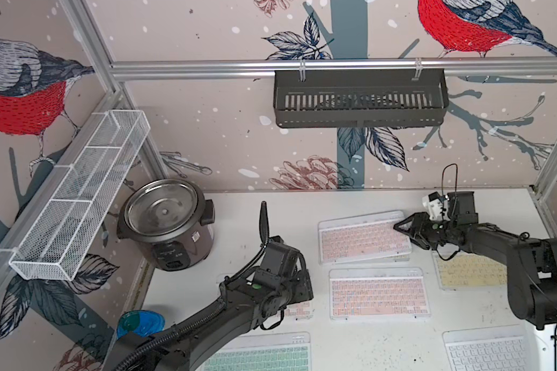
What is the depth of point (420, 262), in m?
1.06
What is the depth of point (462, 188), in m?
1.28
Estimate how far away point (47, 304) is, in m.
0.77
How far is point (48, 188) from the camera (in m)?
0.74
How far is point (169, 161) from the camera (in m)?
1.19
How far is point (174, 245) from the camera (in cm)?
94.9
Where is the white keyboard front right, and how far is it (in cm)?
(484, 360), 88.3 cm
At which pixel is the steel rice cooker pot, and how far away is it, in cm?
(173, 228), 91.7 cm
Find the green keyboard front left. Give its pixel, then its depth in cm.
(259, 367), 87.9 cm
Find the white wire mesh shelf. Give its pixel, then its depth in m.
(52, 247), 0.709 m
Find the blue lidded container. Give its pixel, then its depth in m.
(144, 321), 0.848 m
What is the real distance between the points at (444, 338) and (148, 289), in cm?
75.7
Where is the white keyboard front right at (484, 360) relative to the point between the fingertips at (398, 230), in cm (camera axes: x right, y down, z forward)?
16.3, 29.1, -19.1
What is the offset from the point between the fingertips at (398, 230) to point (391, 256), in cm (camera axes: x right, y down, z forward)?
-2.0, 7.0, -1.4
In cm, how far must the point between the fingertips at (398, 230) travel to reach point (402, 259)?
7.9
